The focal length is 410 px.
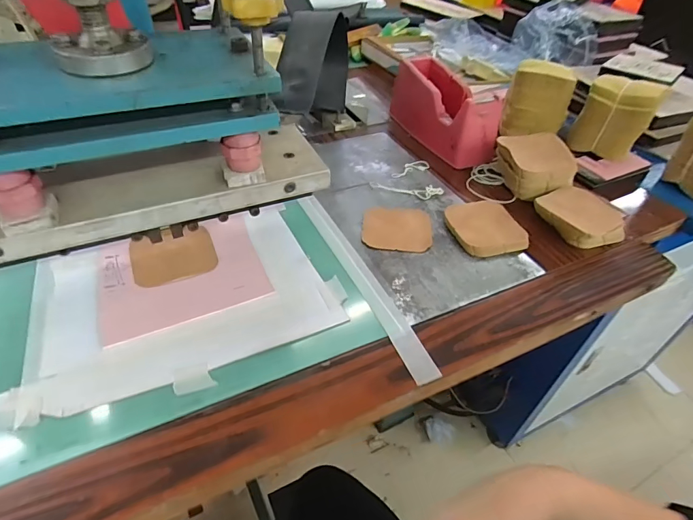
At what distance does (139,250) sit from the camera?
1.428ft

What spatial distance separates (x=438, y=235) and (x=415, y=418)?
0.79 m

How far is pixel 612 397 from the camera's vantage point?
3.894 feet

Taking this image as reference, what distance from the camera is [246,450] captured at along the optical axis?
0.30m

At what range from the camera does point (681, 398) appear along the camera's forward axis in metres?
1.25

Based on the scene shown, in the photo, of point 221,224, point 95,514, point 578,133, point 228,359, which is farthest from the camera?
point 578,133

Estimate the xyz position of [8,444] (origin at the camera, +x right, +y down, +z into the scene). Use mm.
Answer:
(-237, 129, 290)

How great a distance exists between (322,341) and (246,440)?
0.338 ft

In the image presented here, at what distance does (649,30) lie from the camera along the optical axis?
1.81 meters

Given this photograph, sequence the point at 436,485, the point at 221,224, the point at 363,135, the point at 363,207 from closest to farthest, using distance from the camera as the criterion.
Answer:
the point at 221,224 < the point at 363,207 < the point at 363,135 < the point at 436,485

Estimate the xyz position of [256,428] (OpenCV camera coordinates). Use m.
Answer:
(-0.067, 0.126, 0.309)

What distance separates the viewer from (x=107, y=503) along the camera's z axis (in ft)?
0.89

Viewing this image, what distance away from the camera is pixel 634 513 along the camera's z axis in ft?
0.97

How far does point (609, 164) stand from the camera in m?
0.56

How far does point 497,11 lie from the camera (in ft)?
3.30

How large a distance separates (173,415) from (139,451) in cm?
3.1

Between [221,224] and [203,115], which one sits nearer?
[203,115]

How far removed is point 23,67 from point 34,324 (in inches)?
8.38

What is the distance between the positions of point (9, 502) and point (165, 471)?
3.68 inches

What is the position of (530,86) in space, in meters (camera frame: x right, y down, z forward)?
(0.248, -0.234, 0.558)

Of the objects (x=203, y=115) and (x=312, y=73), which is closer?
(x=203, y=115)

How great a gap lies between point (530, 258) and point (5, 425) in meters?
0.49
